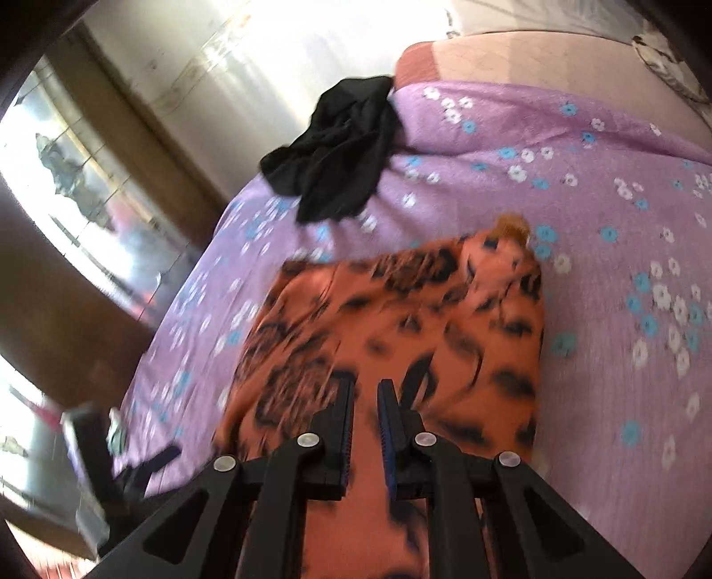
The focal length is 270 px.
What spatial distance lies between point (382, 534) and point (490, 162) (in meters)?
0.40

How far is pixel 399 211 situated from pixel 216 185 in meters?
0.96

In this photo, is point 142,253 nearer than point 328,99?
No

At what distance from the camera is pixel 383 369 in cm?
15.8

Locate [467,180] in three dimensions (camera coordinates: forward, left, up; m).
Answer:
(0.307, -0.138, 0.173)

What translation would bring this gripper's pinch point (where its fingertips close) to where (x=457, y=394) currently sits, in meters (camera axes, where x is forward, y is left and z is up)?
(0.001, -0.049, -0.005)

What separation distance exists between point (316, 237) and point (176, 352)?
30.7 cm

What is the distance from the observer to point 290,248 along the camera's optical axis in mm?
384

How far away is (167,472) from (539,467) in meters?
0.39

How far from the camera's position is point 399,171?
0.37 m

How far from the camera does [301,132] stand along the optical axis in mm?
735

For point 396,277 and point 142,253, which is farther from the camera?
point 142,253

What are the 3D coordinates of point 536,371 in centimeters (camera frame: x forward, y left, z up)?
(13.1, -10.0, -3.3)

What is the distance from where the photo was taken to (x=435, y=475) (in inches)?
2.40

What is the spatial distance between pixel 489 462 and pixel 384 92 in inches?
21.58

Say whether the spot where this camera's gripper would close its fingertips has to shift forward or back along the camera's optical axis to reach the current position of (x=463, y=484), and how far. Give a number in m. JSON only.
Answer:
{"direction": "back", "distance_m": 0.073}

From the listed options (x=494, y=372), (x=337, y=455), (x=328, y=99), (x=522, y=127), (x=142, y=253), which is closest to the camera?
(x=337, y=455)

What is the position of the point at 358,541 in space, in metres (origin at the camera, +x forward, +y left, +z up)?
(0.107, 0.002, -0.120)

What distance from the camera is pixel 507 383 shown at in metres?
0.12

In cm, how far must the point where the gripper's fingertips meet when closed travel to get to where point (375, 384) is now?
2.8

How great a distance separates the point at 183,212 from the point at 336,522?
3.557ft

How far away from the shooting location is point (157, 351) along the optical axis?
1.420ft

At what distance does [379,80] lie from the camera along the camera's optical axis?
14.67 inches

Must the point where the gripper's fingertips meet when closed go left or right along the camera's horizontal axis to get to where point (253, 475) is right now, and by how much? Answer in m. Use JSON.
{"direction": "left", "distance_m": 0.033}

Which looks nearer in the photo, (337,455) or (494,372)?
(337,455)

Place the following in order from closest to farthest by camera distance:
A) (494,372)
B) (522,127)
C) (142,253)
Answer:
(494,372) → (522,127) → (142,253)

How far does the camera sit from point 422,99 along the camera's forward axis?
337 millimetres
